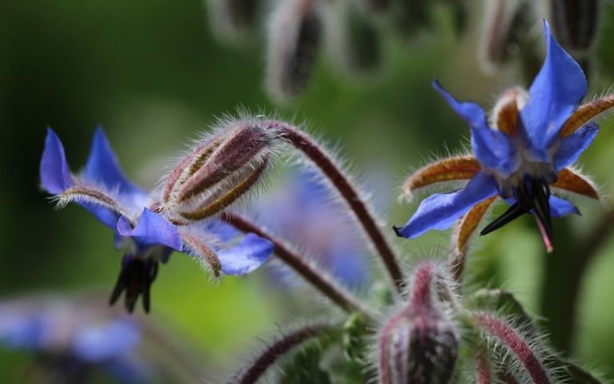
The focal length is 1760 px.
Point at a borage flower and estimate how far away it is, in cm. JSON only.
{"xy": [173, 207], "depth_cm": 16.0}
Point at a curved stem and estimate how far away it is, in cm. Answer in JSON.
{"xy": [346, 195], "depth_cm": 17.3}
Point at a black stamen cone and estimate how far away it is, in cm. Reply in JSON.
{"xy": [527, 204], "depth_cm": 16.2}
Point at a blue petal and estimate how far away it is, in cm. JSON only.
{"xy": [552, 94], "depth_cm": 15.4}
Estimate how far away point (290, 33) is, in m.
0.21
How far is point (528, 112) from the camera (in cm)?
15.9
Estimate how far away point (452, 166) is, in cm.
16.2
